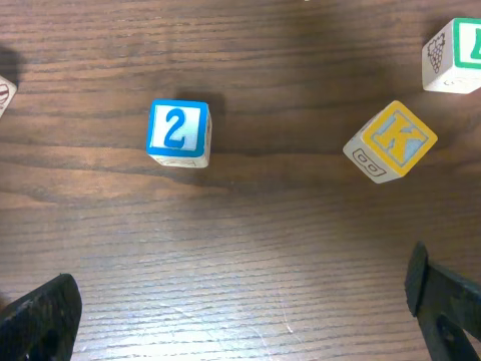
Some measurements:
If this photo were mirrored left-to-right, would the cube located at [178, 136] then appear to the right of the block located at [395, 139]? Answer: yes
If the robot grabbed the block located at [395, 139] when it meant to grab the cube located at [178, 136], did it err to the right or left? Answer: right
